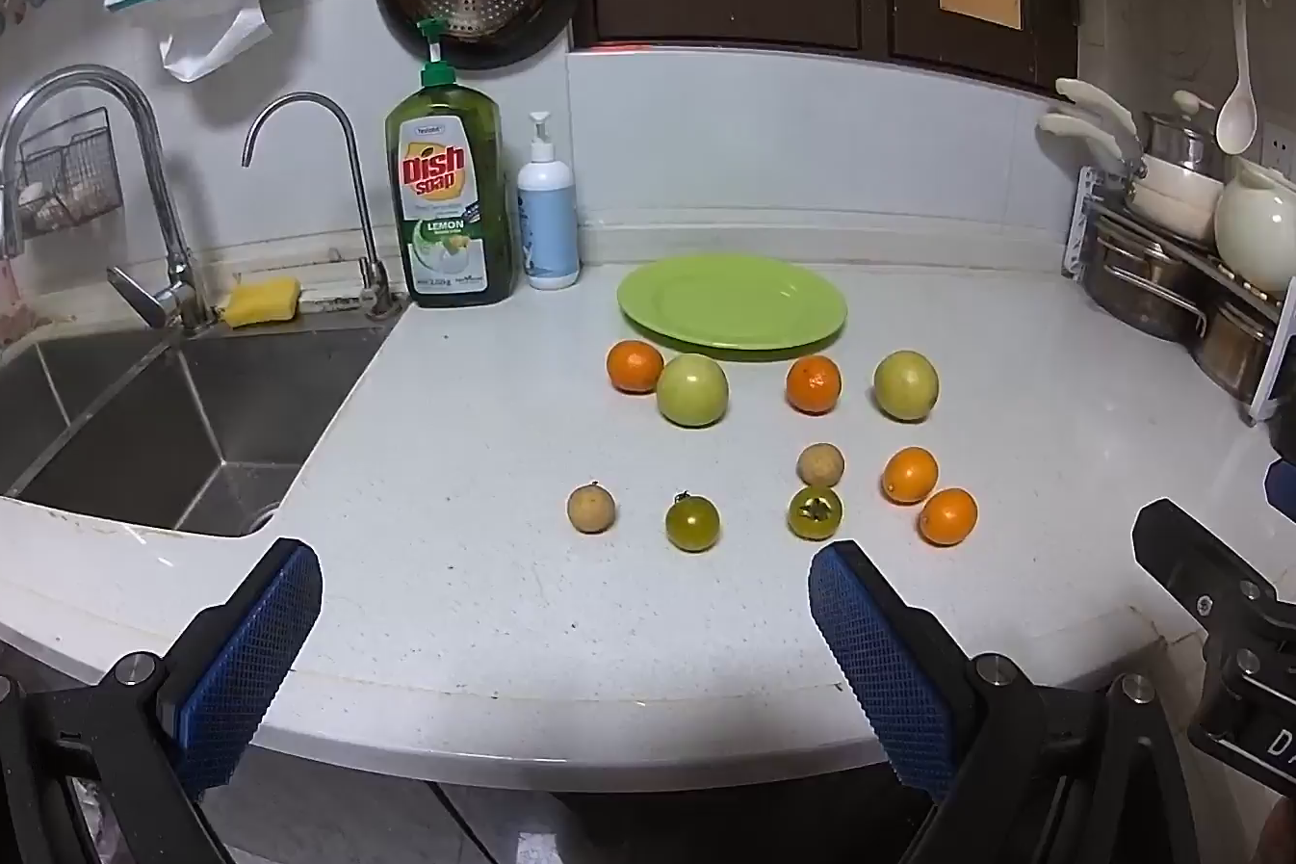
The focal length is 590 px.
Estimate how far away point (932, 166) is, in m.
0.60
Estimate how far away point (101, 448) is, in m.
0.51
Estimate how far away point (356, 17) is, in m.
0.56
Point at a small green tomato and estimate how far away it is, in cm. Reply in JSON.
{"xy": [690, 522], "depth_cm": 29.2}
